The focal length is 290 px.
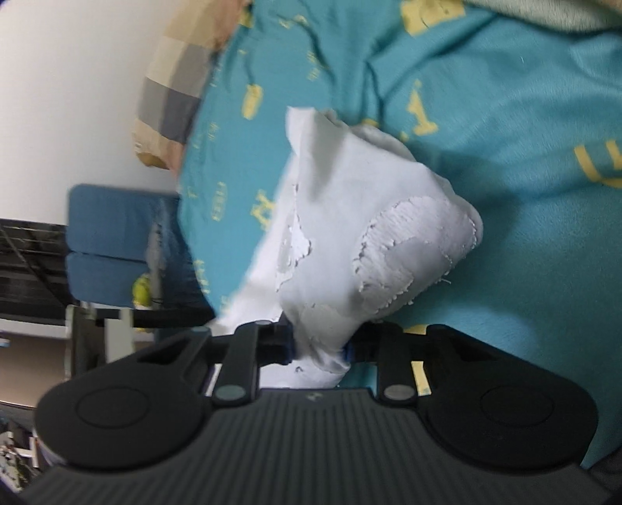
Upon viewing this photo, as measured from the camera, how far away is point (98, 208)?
113.8 cm

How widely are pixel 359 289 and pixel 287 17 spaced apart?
55.6cm

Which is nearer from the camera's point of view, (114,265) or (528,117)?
(528,117)

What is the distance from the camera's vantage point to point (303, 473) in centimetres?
3.6

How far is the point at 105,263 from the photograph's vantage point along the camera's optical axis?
1.244 metres

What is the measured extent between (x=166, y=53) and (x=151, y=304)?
1.081 meters

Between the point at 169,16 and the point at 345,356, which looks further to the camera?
the point at 169,16

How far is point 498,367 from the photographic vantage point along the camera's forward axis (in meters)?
0.058

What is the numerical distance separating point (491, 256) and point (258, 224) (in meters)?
0.316

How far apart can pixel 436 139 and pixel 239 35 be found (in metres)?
0.724

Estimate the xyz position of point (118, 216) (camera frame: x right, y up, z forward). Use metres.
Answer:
(-1.002, 0.139, 1.208)

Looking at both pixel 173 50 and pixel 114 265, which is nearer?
pixel 173 50

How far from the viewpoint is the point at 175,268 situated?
1082mm

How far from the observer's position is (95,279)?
4.137 ft

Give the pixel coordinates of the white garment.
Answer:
(361,233)

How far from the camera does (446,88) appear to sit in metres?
0.167

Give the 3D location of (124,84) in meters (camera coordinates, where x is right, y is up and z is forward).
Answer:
(-0.827, 0.684, 0.895)

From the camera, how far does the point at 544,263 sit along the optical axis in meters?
0.123
